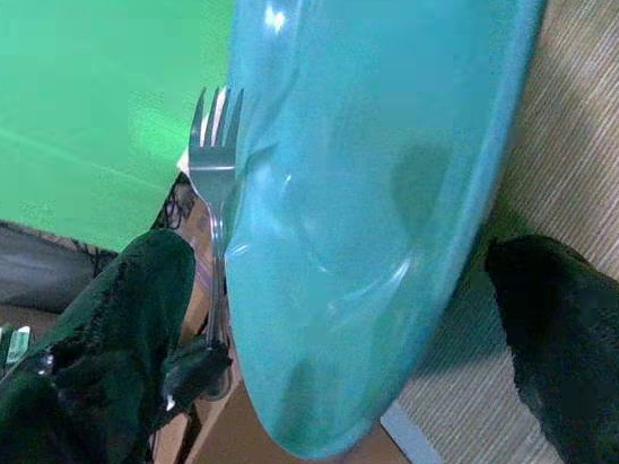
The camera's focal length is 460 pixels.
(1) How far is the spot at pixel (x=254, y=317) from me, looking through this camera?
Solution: 17.1 centimetres.
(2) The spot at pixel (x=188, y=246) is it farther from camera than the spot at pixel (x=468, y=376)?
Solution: No.
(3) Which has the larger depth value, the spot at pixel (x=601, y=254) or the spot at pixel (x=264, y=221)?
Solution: The spot at pixel (x=264, y=221), it's more distant.
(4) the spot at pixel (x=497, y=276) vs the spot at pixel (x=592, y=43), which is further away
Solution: The spot at pixel (x=592, y=43) is the more distant one.
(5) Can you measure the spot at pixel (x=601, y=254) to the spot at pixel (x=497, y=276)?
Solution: My estimate is 2.9 centimetres.
